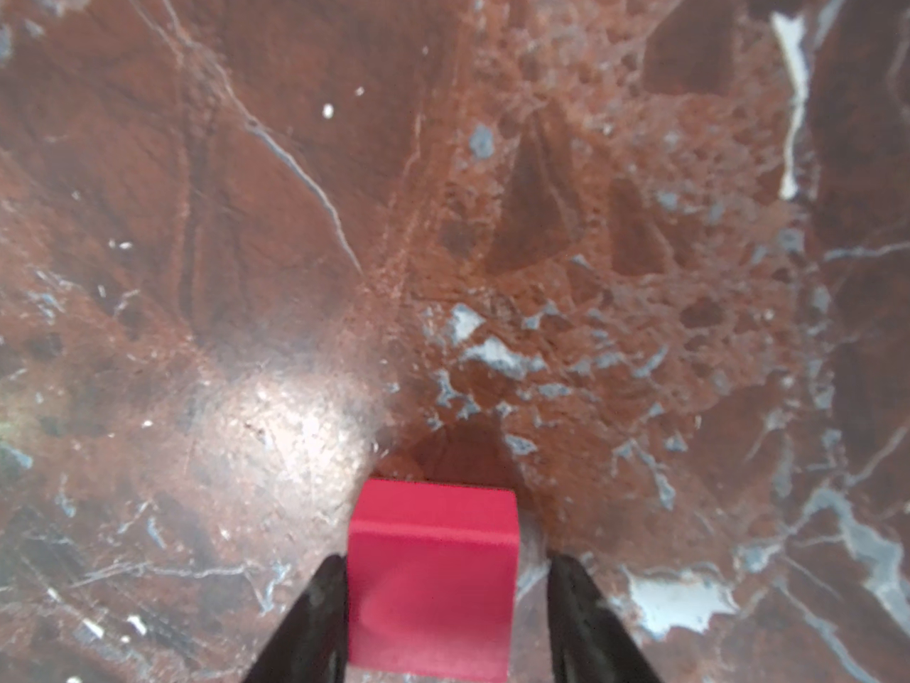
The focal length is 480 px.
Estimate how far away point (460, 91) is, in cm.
8.1
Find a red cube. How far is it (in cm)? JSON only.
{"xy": [430, 536], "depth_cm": 8.6}
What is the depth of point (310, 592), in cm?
8.3
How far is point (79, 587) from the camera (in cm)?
11.1
